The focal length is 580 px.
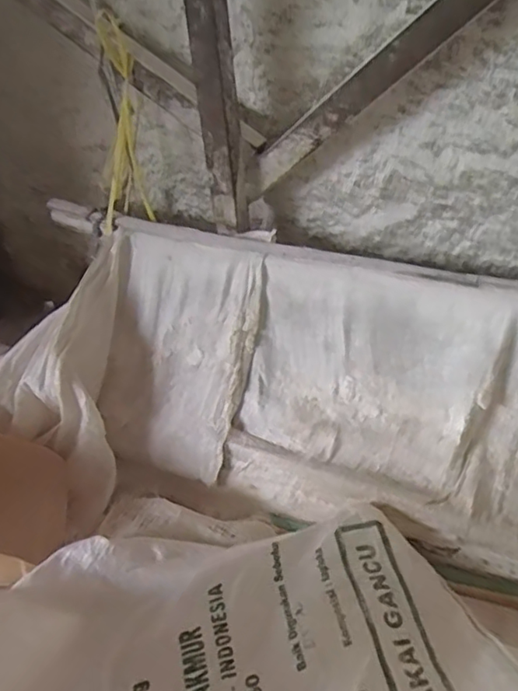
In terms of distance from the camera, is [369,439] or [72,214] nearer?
[369,439]

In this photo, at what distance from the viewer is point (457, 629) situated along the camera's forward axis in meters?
0.689

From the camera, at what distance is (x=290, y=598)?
74.0cm

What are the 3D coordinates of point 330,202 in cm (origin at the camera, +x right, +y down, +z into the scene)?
(12.7, -25.3, 103.2)

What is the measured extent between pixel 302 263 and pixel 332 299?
0.253 feet

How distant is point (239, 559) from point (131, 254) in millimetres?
596

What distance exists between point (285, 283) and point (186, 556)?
458 millimetres

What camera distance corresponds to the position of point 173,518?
914 millimetres

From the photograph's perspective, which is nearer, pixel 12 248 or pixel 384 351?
pixel 384 351

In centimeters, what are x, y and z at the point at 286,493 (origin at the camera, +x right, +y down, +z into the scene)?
(4.5, 24.4, 95.0)

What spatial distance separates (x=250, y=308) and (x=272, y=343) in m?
0.071

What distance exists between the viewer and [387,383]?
0.924 metres

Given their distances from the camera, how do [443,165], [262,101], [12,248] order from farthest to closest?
[12,248] > [262,101] > [443,165]

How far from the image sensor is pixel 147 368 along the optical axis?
3.572 feet

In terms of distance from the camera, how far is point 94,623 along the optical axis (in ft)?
2.471

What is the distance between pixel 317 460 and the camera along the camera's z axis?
3.012 ft

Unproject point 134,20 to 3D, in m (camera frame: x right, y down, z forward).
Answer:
(-0.222, -0.577, 1.040)

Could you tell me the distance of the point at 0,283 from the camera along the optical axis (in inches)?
58.40

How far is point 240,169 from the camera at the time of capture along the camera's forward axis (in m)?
1.000

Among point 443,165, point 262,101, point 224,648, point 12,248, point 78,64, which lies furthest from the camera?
point 12,248

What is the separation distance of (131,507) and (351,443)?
0.376 metres

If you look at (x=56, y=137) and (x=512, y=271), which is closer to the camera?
(x=512, y=271)

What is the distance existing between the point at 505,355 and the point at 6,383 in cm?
86.0
